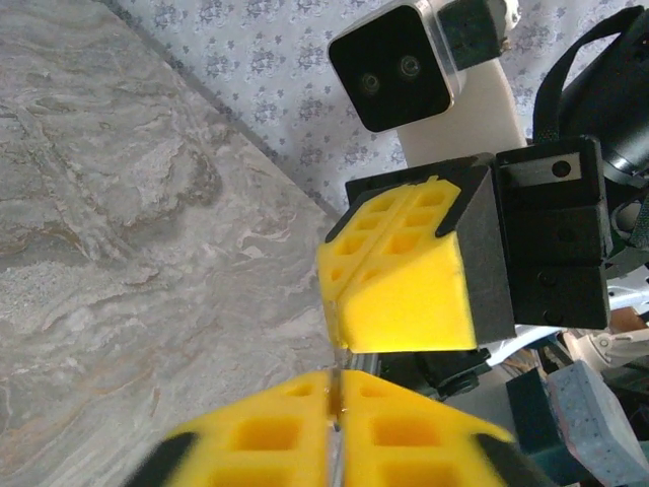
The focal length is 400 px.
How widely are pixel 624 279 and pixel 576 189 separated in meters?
0.354

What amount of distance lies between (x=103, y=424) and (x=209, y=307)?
6.02 inches

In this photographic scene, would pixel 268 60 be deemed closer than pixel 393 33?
No

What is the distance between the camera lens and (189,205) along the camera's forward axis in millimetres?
496

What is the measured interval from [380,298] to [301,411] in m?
0.025

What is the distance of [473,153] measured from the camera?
12.5 centimetres

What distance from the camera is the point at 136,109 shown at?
0.531m

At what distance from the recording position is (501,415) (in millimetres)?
748

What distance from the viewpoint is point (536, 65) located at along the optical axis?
1.771ft

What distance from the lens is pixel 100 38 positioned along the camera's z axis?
22.30 inches

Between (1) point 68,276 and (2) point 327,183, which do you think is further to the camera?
(2) point 327,183

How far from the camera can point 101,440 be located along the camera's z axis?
0.944 ft

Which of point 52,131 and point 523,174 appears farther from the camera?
point 52,131

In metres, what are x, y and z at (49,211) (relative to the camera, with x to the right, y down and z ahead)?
(-0.251, -0.029, 0.361)

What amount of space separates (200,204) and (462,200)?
0.462 m

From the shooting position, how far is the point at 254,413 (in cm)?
7.1

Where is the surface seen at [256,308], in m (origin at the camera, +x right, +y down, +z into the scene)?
(-0.079, 0.077, 0.472)
